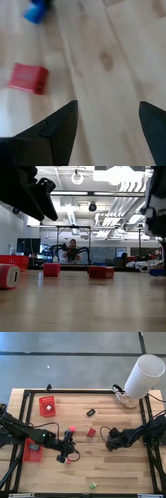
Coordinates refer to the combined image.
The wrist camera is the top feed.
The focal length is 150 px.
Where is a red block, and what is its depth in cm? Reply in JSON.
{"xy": [28, 78], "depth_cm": 24.2}
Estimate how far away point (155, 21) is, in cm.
23.5
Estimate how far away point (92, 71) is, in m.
0.24
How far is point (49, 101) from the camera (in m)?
0.25
